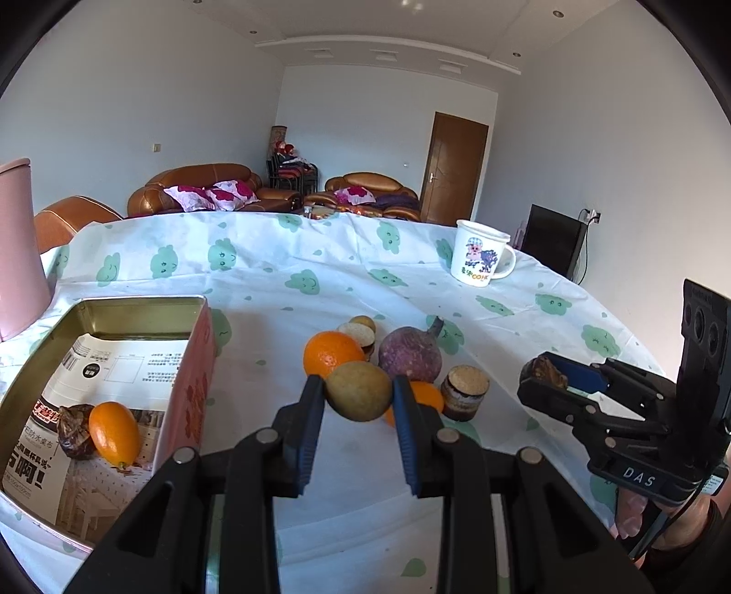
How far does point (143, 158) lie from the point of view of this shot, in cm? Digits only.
175.0
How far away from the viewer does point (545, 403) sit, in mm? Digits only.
130
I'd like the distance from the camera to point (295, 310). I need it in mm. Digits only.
292
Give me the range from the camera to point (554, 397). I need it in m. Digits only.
0.125
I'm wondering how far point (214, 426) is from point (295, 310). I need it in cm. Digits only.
16.0
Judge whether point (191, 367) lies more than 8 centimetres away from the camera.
yep
